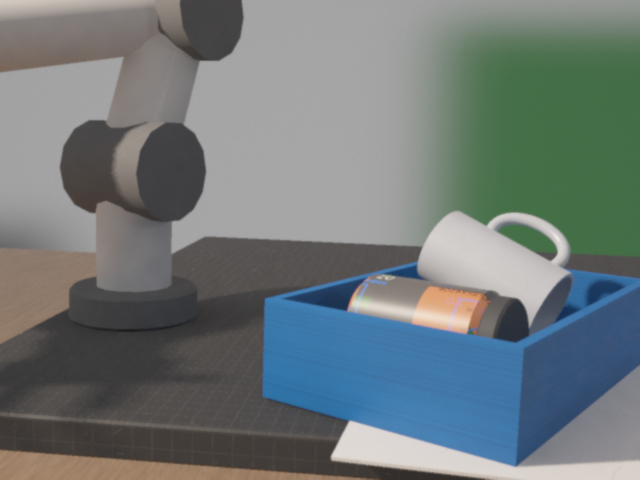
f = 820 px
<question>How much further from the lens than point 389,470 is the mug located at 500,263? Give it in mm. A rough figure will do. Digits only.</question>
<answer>106</answer>
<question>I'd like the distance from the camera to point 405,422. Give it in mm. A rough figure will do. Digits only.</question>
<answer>544</answer>
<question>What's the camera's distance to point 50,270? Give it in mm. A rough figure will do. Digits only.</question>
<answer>4871</answer>
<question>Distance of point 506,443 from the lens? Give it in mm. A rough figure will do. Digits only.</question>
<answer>503</answer>
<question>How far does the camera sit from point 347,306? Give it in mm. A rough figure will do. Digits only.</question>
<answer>683</answer>
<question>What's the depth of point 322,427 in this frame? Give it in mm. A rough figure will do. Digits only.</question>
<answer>563</answer>
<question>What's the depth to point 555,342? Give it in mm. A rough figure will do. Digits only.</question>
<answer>537</answer>
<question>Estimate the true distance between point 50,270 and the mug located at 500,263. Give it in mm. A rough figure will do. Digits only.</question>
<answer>4570</answer>
